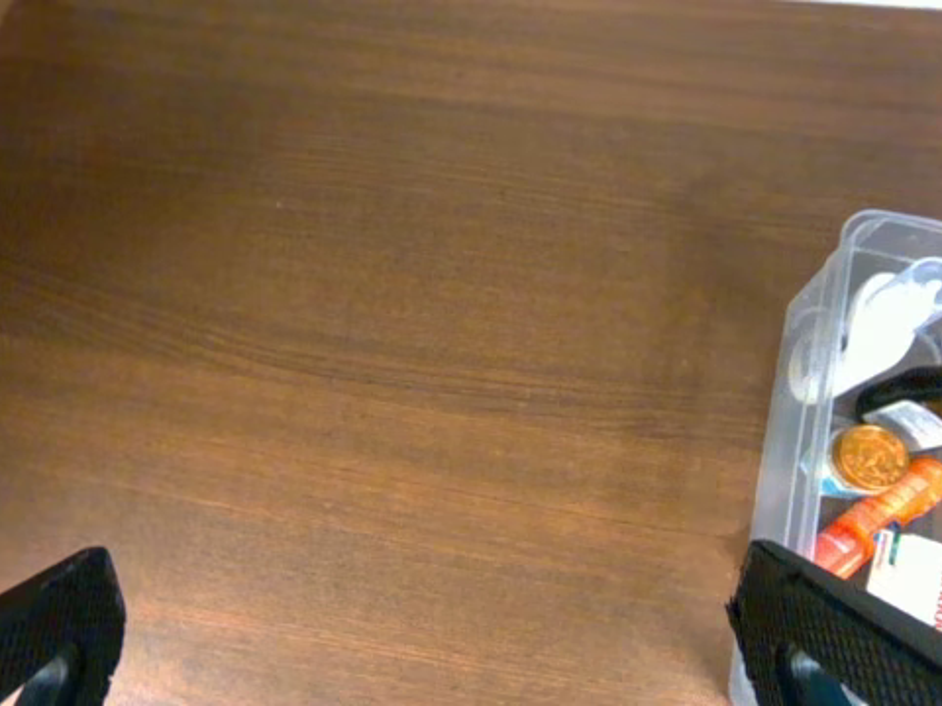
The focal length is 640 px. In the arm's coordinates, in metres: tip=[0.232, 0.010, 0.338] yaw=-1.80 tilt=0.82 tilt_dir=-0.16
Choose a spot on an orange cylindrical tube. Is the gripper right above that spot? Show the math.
Orange cylindrical tube: at (907, 501)
Going straight down, the gripper lands at: (471, 589)
Offset right in the picture ≈ 0.272 m
Offset up in the picture ≈ 0.053 m
Picture right, in the arm's axes = (cos(yaw), sin(yaw)) = (cos(-1.80), sin(-1.80)) = (-0.227, -0.974)
Picture up, in the arm's axes = (-sin(yaw), cos(yaw)) = (0.974, -0.227)
Move = offset right × picture right + offset up × picture up = 0.272 × (-0.227, -0.974) + 0.053 × (0.974, -0.227) = (-0.010, -0.277) m
Target = tip + move = (0.232, 0.010) + (-0.010, -0.277) = (0.222, -0.267) m
Length of the move = √((-0.010)² + (-0.277)²) = 0.277 m
Lined up (within 0.02 m)? 0.277 ≥ 0.02, so no
